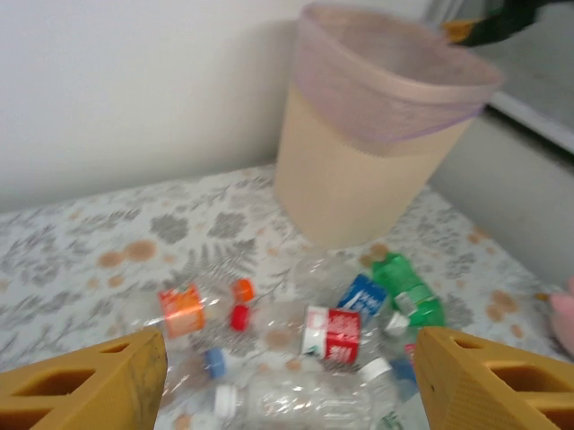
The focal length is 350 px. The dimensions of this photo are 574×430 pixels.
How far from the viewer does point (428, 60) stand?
1.838 feet

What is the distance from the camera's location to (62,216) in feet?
1.691

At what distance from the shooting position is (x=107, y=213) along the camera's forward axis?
1.767ft

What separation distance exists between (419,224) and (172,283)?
47.3 centimetres

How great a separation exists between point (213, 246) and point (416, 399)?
0.333 meters

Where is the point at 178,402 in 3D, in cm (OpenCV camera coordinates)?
(-11.3, 20.2, 37.7)

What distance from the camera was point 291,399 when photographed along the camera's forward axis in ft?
1.164

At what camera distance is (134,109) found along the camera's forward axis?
1.785 feet

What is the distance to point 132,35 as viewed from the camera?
470 mm

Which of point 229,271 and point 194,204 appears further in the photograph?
point 194,204

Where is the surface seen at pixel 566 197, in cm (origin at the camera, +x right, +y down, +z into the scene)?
(56.6, -3.5, 69.9)

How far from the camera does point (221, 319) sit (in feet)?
1.470

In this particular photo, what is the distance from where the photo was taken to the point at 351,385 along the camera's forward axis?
0.375 meters

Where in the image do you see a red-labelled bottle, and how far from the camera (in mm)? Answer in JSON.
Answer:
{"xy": [334, 333], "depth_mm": 405}

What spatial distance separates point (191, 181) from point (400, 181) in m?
0.357

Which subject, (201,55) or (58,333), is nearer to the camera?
(58,333)

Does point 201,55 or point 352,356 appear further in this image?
point 201,55

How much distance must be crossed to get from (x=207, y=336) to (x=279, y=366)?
0.314ft
